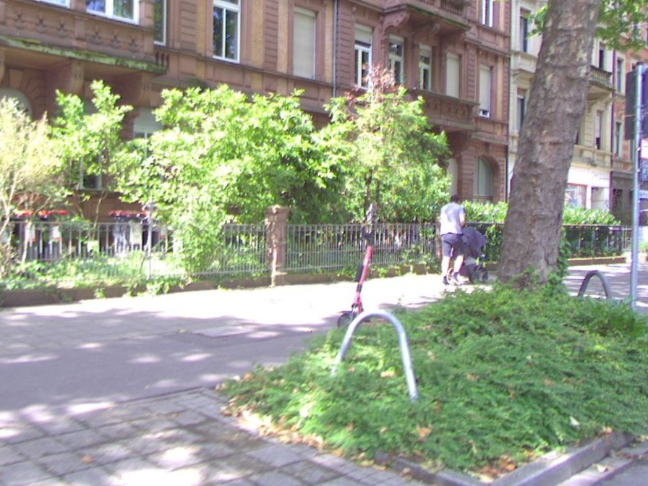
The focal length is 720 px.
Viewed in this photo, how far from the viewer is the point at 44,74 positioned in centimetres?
1583

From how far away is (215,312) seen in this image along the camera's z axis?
9670 millimetres

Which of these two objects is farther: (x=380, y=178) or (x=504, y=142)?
(x=504, y=142)

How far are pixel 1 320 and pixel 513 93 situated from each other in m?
29.0

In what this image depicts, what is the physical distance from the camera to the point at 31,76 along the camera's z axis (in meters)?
15.6

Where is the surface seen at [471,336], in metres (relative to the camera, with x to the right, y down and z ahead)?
(1.20, 0.75, 6.29)

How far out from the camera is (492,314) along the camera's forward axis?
6.66 meters

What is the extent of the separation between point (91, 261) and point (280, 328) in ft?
17.0

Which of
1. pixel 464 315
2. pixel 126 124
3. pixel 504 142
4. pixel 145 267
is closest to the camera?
pixel 464 315

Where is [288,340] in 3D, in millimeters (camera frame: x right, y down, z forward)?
(-407, 1027, 7935)

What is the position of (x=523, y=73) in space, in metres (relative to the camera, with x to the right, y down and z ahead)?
(8.75, -7.34, 33.85)

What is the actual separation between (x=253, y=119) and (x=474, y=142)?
17.7 metres

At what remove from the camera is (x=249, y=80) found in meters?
21.1

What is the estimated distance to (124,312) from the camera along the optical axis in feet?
30.3

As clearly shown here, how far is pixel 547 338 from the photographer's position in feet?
19.5

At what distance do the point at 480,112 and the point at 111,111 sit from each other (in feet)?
65.7

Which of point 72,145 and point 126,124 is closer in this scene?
point 72,145

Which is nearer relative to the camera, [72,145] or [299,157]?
[72,145]

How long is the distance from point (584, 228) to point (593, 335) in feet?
62.7

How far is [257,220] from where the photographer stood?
13.3 m

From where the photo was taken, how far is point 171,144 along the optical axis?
12.4 m

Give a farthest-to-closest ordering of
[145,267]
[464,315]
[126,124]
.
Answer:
[126,124], [145,267], [464,315]

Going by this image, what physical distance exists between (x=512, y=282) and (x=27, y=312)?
19.1ft
